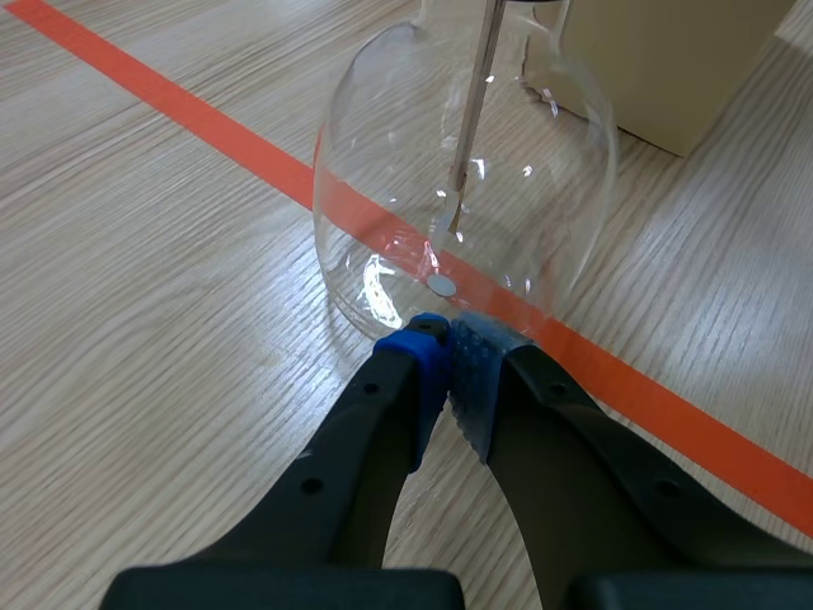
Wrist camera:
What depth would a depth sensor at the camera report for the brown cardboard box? approx. 23.1 centimeters
